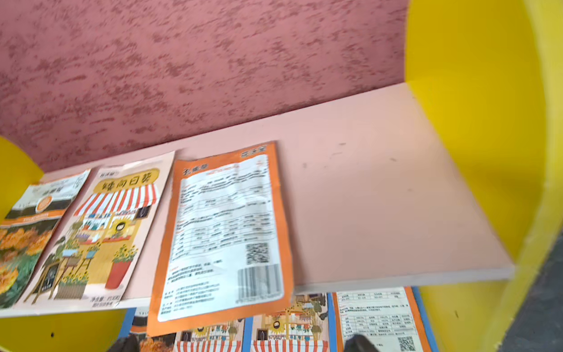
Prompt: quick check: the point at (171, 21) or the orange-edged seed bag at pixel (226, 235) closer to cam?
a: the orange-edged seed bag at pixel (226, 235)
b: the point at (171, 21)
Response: a: the orange-edged seed bag at pixel (226, 235)

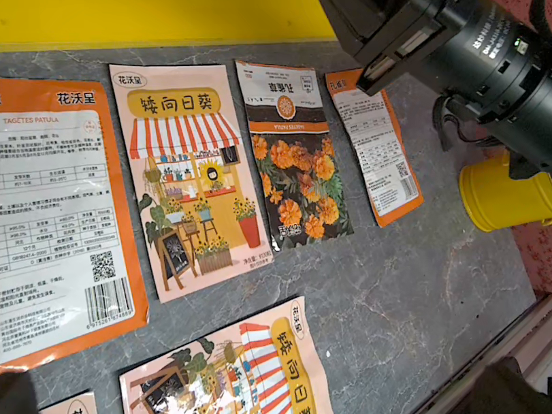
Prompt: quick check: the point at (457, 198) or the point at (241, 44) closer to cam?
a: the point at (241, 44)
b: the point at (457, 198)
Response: a: the point at (241, 44)

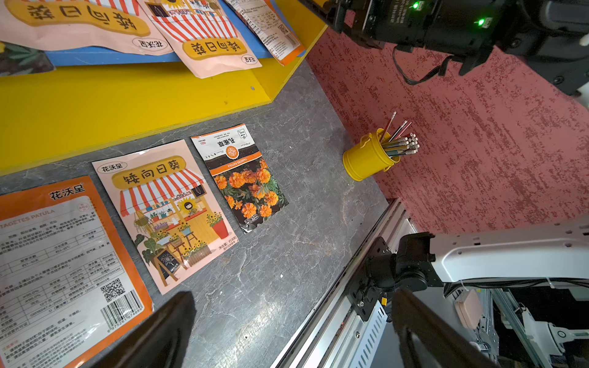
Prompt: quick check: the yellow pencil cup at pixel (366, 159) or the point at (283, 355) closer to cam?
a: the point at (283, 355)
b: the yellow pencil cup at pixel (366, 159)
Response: a: the point at (283, 355)

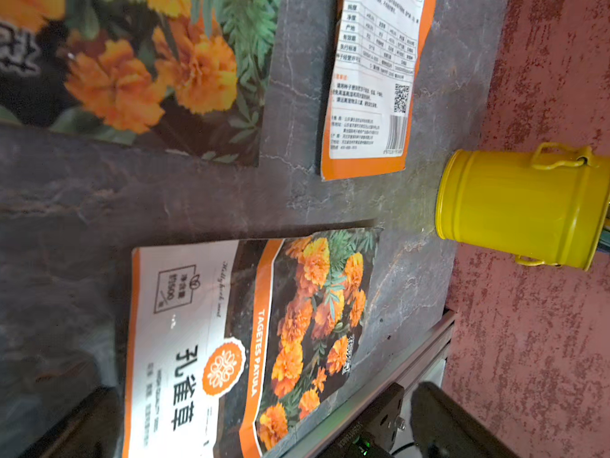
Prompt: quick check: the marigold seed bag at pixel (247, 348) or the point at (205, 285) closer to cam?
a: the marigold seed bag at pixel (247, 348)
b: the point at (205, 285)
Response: b: the point at (205, 285)

